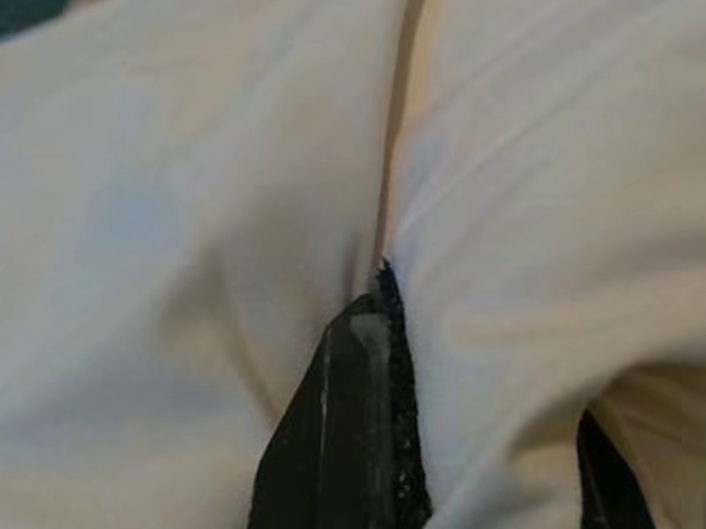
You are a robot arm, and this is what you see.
Operator: Out of the spot at (588,356) and the spot at (545,103), which is closer in?
[A] the spot at (588,356)
[B] the spot at (545,103)
Robot: A
Operator: Can you estimate how far the spot at (588,356) is from the spot at (581,47)?
[A] 0.08 m
[B] 0.05 m
Robot: B
Operator: what is distance of the spot at (155,358) to the camera
[A] 0.09 m
[B] 0.31 m
[C] 0.05 m
[D] 0.17 m
Robot: A
Operator: depth check: the spot at (346,40) vs the spot at (581,47), which is farther
[A] the spot at (346,40)
[B] the spot at (581,47)
Robot: A
Operator: What distance separates the spot at (162,385) from the camera?
[A] 0.06 m
[B] 0.04 m
[C] 0.03 m
[D] 0.09 m
Robot: D
Operator: What's the depth to the spot at (547,207)?
[A] 0.15 m
[B] 0.58 m
[C] 0.08 m
[D] 0.30 m
Robot: C
